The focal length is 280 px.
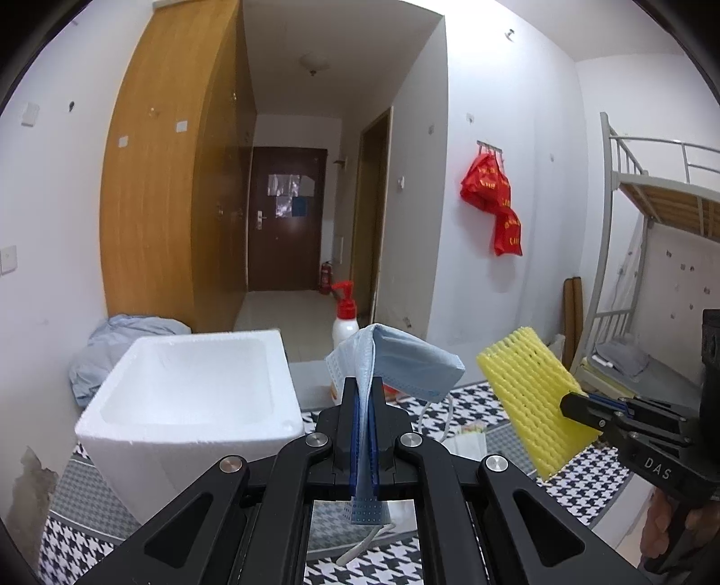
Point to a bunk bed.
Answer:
(652, 215)

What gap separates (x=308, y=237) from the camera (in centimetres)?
372.6

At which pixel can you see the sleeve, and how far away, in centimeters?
[530,401], 16.6 centimeters

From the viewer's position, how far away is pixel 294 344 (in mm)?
2302

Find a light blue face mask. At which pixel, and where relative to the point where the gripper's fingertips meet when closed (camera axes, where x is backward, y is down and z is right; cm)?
(405, 360), offset (-2.1, -0.8, 2.4)

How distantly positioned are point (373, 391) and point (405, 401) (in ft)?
1.223

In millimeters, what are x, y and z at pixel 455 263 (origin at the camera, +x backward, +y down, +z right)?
(-1467, -277, 520)

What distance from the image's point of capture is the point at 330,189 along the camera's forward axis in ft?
11.772

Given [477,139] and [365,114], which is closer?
[477,139]

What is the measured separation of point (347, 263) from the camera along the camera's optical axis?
10.169 feet

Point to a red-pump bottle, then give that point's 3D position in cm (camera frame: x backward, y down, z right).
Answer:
(346, 324), at (-39.3, 1.6, -2.3)

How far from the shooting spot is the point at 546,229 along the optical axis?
162.0 cm

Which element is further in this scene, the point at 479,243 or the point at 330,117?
the point at 330,117

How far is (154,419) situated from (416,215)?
1.670 metres

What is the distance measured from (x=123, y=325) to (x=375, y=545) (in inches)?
59.08

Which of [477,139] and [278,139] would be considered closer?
[477,139]

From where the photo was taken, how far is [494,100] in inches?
46.92

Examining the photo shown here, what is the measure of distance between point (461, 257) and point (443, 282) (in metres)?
0.177

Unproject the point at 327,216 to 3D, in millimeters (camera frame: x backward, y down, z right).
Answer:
(-3710, -1356, -489)

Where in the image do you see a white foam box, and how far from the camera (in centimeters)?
(189, 395), 27.1 centimeters

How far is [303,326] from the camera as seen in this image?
2667 mm

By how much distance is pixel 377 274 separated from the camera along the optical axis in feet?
7.425
